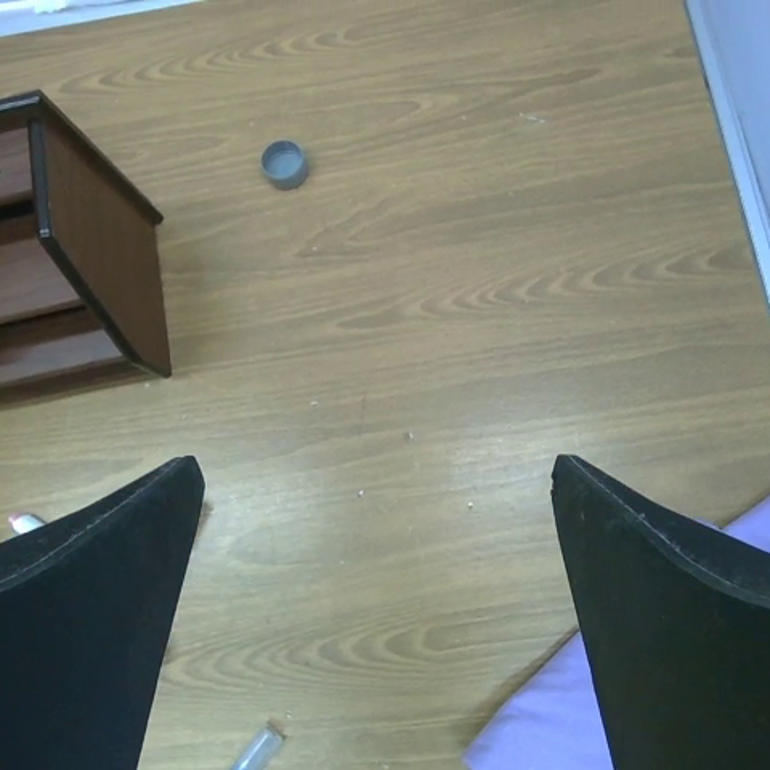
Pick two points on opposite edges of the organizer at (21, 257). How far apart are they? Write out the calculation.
Real size ≈ 17.0 cm
Edge pixels: (8, 98), (25, 383)
Size in the image = sqrt((25 - 8)^2 + (383 - 98)^2) = 286 px
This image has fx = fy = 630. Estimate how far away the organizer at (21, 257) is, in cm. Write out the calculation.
Depth = focal length * real size / size in the image = 630 * 17.0 / 286 = 37.4 cm
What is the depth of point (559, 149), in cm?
45.5
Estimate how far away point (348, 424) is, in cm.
42.1
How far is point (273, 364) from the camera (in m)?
0.436
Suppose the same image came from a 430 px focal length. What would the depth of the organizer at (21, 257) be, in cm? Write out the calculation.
Depth = focal length * real size / size in the image = 430 * 17.0 / 286 = 25.6 cm
